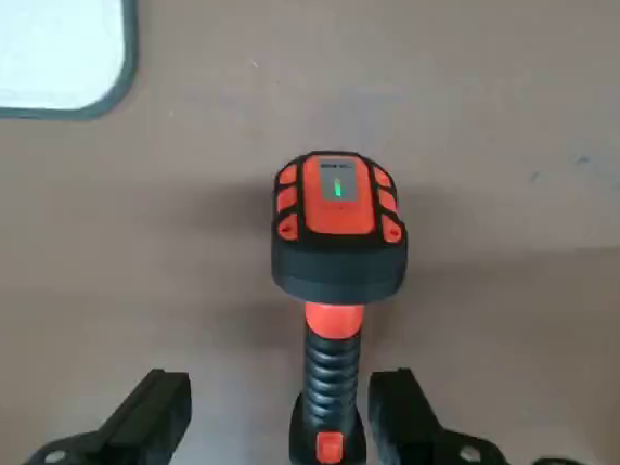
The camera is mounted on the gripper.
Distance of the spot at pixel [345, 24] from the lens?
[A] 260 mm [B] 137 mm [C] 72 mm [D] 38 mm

[A]

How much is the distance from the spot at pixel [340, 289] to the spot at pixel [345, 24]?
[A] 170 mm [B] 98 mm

[A]

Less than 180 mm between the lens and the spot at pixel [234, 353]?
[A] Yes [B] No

[B]

